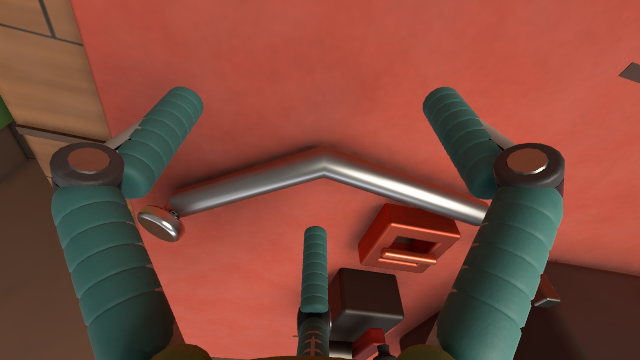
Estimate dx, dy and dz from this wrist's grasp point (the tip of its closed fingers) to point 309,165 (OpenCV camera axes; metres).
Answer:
(-0.004, 0.001, 0.048)

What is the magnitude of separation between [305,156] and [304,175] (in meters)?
0.013

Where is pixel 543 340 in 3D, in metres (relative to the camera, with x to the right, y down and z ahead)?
(0.196, 0.141, 0.240)

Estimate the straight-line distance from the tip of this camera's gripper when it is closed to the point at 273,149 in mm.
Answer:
70

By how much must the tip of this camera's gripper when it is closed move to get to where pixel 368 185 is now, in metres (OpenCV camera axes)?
(0.036, 0.015, 0.057)

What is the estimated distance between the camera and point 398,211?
0.225m

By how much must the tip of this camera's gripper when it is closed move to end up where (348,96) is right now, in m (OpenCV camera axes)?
(0.020, -0.040, 0.035)

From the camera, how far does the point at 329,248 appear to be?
10.98 inches

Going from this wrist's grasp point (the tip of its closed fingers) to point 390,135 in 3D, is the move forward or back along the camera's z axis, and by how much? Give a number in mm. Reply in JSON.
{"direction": "forward", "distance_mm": 55}

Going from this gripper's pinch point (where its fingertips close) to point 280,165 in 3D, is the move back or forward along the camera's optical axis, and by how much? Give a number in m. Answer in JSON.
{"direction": "forward", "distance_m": 0.054}

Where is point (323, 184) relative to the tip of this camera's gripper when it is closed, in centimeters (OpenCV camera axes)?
(0.6, 1.4, 8.6)

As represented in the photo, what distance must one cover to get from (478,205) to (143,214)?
0.804ft

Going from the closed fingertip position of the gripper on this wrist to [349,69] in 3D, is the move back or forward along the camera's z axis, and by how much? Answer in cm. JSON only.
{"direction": "forward", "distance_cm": 2.4}

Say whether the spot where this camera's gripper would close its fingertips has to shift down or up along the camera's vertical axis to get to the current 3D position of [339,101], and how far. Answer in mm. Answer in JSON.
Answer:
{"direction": "up", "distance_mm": 37}

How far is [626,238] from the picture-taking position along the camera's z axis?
0.267 metres

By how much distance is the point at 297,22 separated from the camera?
0.451 ft

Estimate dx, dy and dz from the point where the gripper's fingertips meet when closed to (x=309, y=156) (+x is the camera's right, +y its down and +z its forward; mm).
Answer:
(-4, -5, 49)

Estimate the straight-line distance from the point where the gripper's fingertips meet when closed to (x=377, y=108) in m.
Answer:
0.066

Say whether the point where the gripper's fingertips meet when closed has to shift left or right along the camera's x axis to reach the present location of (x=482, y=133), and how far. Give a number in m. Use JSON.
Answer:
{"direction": "right", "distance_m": 0.050}
